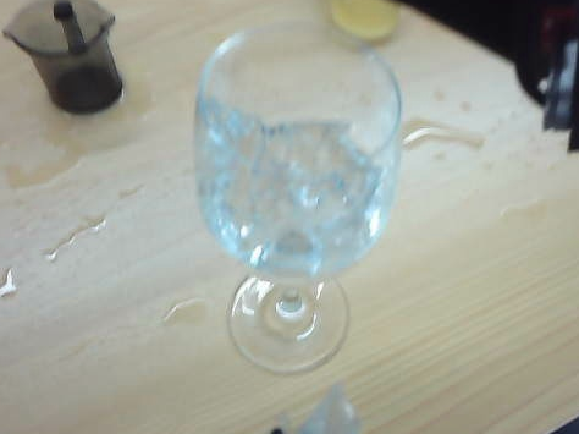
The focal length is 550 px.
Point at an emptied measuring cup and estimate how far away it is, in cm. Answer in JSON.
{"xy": [61, 29], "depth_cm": 38.7}
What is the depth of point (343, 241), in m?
0.195
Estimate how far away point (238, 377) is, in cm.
32.4
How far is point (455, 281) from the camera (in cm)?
36.7
